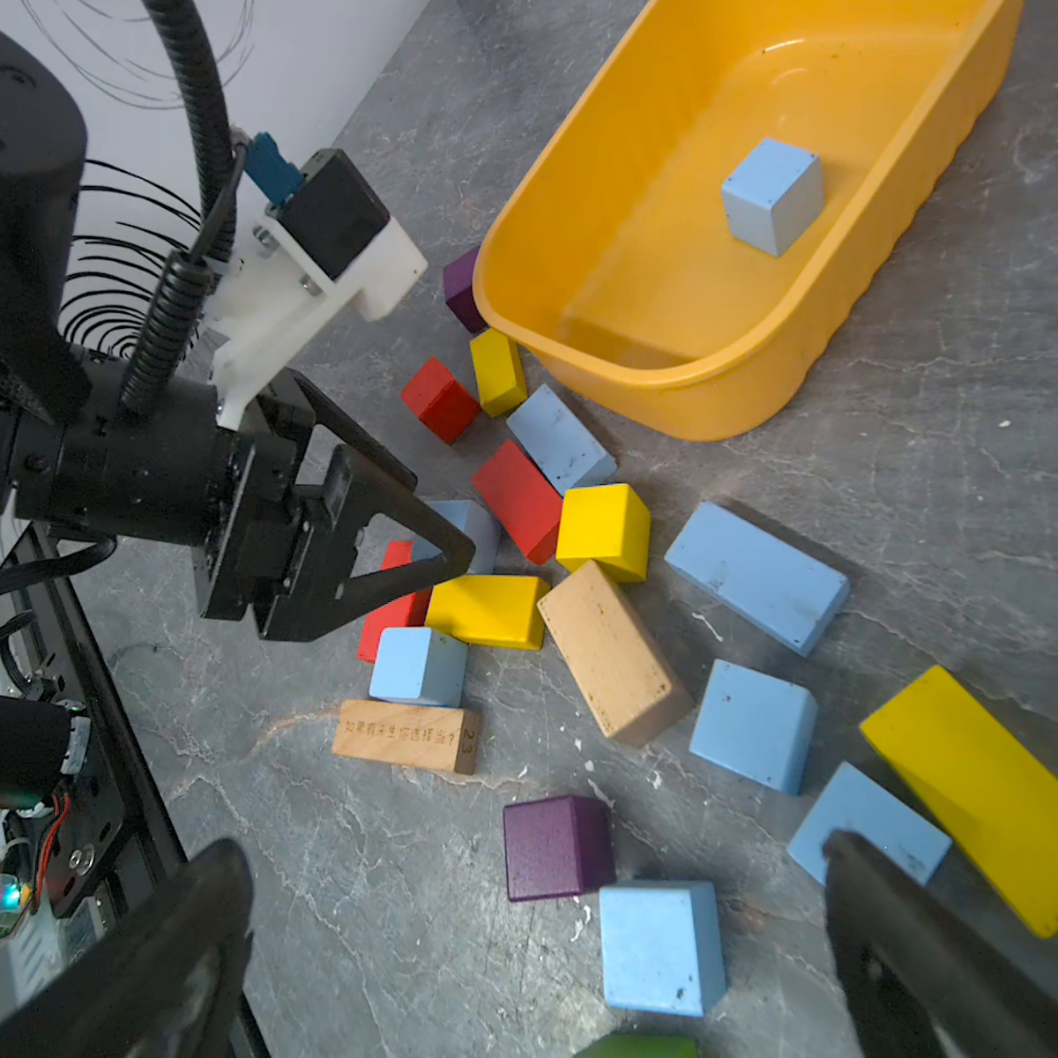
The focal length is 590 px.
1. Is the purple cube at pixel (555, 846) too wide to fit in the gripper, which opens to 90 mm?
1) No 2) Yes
1) No
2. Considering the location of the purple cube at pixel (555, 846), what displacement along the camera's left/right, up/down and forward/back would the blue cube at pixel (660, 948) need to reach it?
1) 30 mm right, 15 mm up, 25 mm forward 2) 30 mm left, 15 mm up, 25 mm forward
2) 30 mm left, 15 mm up, 25 mm forward
